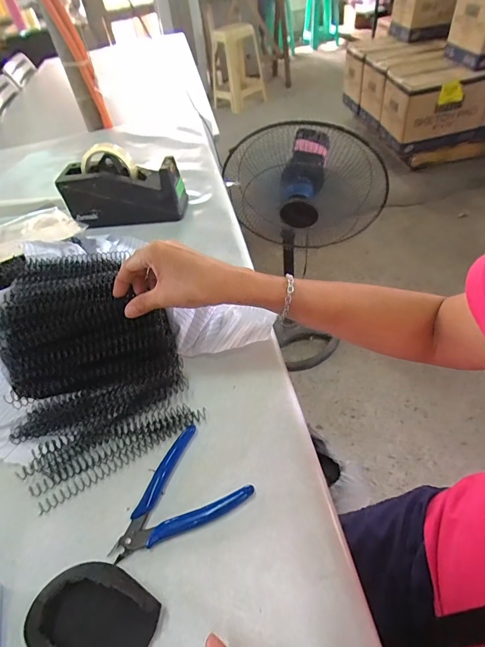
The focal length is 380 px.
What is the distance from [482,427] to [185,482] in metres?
1.105

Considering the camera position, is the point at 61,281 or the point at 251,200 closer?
the point at 61,281

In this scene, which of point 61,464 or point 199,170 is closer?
point 61,464

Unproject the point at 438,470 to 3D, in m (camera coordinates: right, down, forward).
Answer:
(0.557, 0.417, 1.065)

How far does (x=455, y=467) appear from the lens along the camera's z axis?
1.064 metres

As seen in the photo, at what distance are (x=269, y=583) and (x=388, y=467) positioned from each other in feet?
3.043

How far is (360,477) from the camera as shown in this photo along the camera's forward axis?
2.581 ft

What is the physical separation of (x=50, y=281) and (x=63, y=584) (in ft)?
1.054

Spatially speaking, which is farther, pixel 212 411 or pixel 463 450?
pixel 463 450

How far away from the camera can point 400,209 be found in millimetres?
1798

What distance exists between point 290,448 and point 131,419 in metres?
0.162

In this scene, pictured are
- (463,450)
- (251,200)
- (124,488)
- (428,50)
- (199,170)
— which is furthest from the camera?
(428,50)

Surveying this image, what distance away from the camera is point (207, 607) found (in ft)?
0.913

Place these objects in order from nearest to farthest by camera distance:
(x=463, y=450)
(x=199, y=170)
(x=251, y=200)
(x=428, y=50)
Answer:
(x=199, y=170), (x=251, y=200), (x=463, y=450), (x=428, y=50)

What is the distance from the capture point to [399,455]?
1113mm

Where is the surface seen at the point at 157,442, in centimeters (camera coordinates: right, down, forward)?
(-8.4, 11.7, 37.0)

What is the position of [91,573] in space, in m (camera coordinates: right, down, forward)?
(-0.112, 0.186, 0.280)

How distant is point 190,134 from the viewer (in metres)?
0.905

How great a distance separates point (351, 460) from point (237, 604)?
59.6 centimetres

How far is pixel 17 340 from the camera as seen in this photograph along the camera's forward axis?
0.384 m

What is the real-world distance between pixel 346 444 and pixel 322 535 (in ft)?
3.019

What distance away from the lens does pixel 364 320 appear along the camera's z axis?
37.0cm

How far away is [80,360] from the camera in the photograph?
0.388 meters
